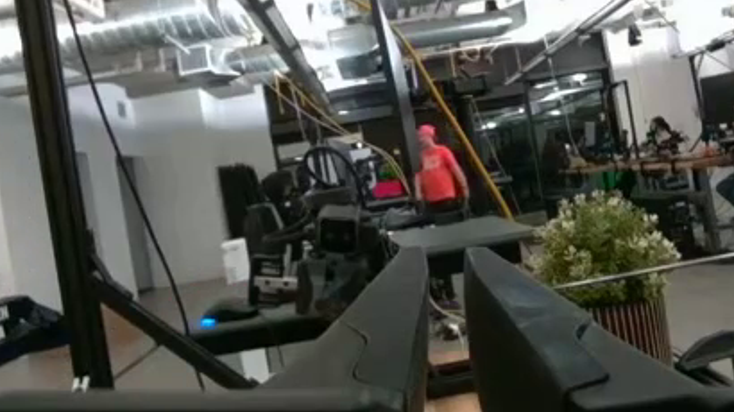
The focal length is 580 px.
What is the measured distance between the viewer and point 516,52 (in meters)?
4.988

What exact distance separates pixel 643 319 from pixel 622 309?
3.2 centimetres

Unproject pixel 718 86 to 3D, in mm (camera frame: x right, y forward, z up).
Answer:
(2619, 4090, 882)

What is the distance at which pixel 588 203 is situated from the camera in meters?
0.670

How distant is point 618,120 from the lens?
4862 millimetres

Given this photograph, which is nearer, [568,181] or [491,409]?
[491,409]

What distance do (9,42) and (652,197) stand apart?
4.998 m

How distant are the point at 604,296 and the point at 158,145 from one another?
4.909 metres

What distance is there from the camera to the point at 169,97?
5.062m

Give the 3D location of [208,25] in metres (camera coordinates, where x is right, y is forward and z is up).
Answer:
(-1.203, 4.400, 1.378)

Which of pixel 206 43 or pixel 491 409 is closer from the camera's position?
pixel 491 409

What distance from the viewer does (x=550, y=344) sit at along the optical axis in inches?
2.70

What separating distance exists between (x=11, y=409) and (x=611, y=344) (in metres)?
0.059

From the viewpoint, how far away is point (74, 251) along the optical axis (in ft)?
2.554

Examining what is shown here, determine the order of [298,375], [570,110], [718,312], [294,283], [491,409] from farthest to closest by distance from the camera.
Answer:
[570,110] → [718,312] → [294,283] → [491,409] → [298,375]

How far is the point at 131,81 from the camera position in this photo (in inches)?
199.40

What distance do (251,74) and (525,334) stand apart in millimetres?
5214

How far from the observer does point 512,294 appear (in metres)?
0.083

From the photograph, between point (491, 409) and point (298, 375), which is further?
point (491, 409)

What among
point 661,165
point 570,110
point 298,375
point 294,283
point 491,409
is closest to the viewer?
point 298,375

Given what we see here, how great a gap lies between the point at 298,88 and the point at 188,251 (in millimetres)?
1664

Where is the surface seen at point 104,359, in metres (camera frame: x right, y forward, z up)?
(-0.349, 0.804, -0.203)

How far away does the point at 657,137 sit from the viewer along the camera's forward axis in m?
4.758
